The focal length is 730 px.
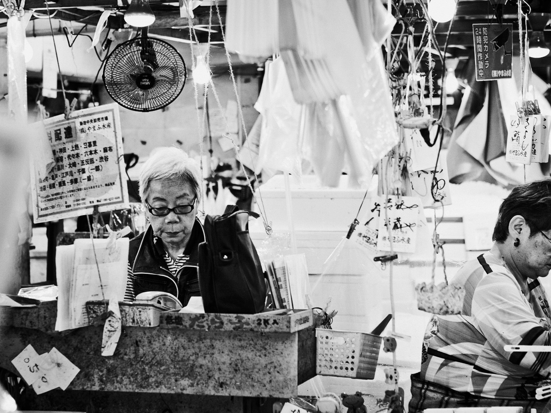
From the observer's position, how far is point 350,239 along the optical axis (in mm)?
6163

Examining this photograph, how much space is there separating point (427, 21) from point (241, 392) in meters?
2.07

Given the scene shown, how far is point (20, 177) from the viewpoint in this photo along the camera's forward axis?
1116 mm

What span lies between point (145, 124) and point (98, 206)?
6.28m

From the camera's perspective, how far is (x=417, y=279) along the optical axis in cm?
950

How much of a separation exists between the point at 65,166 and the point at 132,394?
4.21 feet

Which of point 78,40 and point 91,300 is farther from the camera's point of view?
point 78,40

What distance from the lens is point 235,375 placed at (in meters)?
3.54

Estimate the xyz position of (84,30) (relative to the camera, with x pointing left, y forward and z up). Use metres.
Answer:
(2.18, 8.25, 2.01)

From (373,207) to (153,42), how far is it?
1985 mm

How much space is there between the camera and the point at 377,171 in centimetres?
513

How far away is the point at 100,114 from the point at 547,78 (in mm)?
7215

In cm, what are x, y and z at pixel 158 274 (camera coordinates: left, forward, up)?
(77, 477, -45)

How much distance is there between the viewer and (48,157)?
11.5 ft

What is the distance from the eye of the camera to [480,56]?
5044 millimetres

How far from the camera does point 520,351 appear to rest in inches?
147

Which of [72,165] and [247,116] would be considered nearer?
[72,165]

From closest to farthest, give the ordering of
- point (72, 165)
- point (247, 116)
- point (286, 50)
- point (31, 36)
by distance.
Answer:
point (286, 50) < point (72, 165) < point (31, 36) < point (247, 116)

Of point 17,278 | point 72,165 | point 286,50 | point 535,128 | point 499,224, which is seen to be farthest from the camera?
point 17,278

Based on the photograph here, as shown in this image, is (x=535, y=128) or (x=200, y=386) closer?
(x=200, y=386)

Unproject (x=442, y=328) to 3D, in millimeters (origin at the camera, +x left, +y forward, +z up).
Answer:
(-897, 3999, -660)

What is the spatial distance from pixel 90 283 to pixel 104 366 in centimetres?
43

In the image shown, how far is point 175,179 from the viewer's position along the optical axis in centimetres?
473
